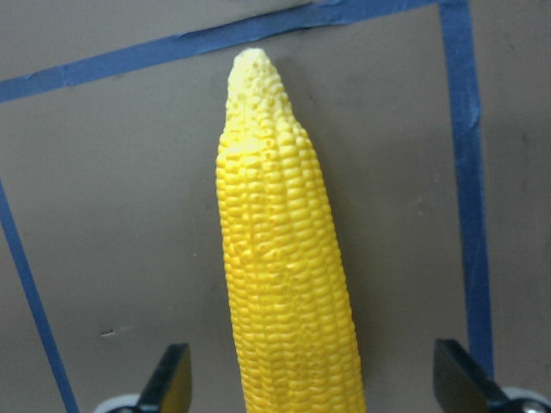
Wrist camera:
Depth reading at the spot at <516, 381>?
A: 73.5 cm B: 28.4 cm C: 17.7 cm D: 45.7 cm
C
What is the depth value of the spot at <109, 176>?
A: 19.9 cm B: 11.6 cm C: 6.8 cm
A
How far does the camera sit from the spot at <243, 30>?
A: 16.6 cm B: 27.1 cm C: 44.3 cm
A
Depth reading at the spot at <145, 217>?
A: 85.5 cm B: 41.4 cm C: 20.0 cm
C
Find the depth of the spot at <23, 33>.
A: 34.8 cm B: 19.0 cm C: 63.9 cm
B
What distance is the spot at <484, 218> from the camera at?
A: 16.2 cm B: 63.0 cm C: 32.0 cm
A
